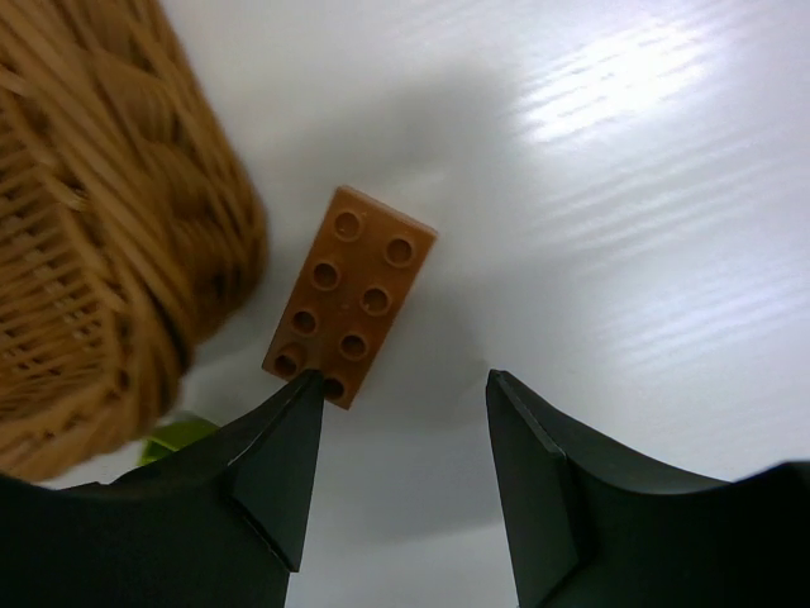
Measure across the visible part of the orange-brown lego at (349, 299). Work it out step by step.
Physical size ≈ 3.0 cm
Edges: (300, 274), (393, 321)
Size in the image = √((393 − 300)² + (321 − 274)²) = 104 px
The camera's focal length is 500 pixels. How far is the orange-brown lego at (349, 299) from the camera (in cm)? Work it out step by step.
Distance from the camera = focal length × physical size / size in the image = 500 × 3.0 / 104 = 14.4 cm
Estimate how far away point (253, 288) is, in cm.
15.1
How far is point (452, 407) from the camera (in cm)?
16.4
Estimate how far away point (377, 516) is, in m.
0.181
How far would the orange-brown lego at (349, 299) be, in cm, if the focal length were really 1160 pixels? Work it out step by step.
Distance from the camera = focal length × physical size / size in the image = 1160 × 3.0 / 104 = 33.5 cm
